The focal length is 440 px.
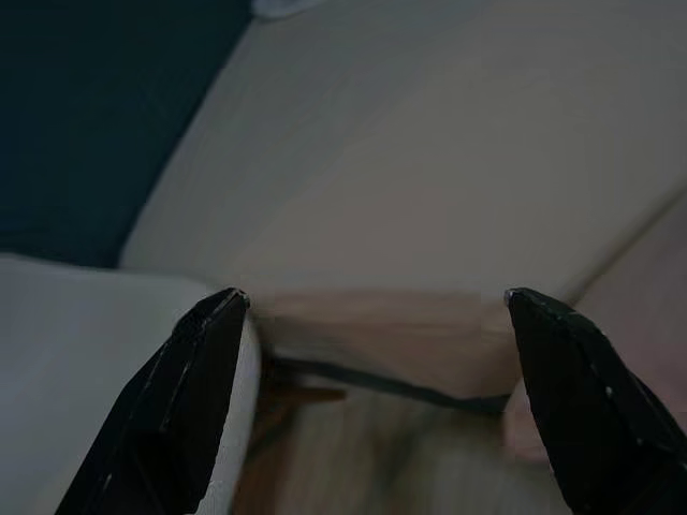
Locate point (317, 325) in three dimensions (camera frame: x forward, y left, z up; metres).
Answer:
(0.536, 0.040, -0.084)

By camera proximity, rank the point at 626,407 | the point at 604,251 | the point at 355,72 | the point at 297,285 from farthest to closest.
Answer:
the point at 355,72, the point at 297,285, the point at 604,251, the point at 626,407

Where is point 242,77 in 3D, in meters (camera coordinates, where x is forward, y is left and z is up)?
(0.880, 0.217, 0.360)

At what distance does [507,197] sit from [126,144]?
69.4 cm

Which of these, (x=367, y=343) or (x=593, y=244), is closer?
(x=593, y=244)

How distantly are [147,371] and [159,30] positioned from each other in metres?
0.930

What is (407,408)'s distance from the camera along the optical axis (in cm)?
80.9

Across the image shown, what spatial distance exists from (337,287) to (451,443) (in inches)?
17.44

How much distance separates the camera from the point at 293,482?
2.681 feet

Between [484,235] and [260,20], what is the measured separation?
83.7 centimetres

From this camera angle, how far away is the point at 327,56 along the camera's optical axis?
787 mm

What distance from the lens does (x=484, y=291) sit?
406mm

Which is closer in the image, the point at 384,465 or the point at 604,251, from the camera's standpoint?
the point at 604,251

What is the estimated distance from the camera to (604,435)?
73 millimetres

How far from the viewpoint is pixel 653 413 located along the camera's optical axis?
69 millimetres

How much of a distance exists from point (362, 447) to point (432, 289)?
1.615 feet

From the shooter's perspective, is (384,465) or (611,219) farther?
(384,465)

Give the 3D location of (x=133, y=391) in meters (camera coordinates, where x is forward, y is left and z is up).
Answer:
(0.075, 0.037, -0.023)

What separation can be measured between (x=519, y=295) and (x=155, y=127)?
2.922 feet

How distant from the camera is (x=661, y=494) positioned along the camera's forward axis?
0.221 feet

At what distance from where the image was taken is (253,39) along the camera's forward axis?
96.1cm

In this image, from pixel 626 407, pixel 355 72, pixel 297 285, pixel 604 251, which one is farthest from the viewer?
pixel 355 72

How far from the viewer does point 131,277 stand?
67.4 cm
